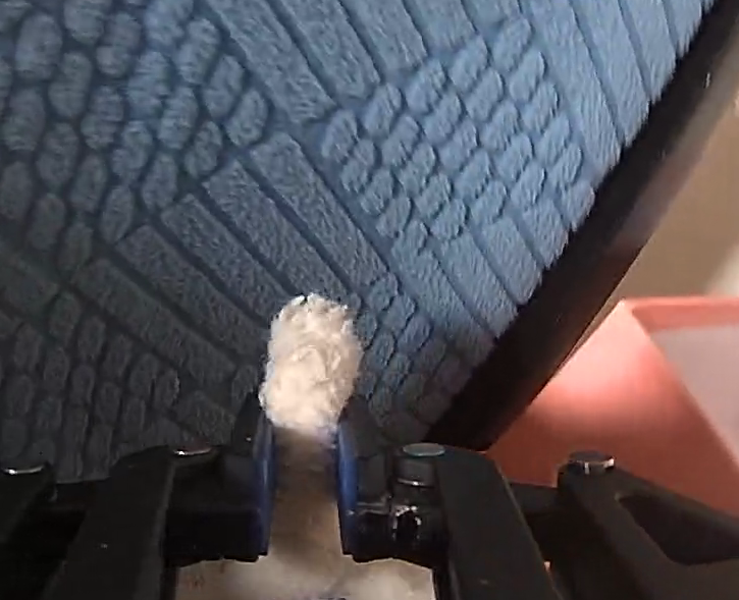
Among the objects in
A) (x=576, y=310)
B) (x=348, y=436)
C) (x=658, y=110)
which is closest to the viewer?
(x=348, y=436)

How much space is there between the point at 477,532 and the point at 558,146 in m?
0.124

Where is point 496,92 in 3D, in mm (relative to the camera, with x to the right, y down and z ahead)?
(29, -46, 167)

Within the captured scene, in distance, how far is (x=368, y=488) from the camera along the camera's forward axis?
0.105 meters

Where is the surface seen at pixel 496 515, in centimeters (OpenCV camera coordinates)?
(1.5, 2.6, 8.8)

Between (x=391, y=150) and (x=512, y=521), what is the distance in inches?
3.95

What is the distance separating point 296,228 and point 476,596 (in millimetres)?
113

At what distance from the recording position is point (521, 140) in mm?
179

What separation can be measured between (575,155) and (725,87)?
49 millimetres

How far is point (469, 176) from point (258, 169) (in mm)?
53

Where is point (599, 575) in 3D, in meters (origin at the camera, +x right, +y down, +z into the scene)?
(0.027, 0.032, 0.081)

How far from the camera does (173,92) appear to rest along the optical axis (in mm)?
138

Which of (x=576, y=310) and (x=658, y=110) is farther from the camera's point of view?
(x=576, y=310)

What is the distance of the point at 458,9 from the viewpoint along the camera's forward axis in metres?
0.150

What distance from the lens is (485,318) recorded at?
0.215m

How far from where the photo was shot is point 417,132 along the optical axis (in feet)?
0.545

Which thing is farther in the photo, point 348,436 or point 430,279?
point 430,279

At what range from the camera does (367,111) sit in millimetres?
159

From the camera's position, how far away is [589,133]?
0.605 ft

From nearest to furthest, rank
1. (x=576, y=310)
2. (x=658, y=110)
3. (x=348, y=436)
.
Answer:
(x=348, y=436), (x=658, y=110), (x=576, y=310)

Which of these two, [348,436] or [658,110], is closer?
[348,436]

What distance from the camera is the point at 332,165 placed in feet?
0.537

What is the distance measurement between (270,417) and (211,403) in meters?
0.068
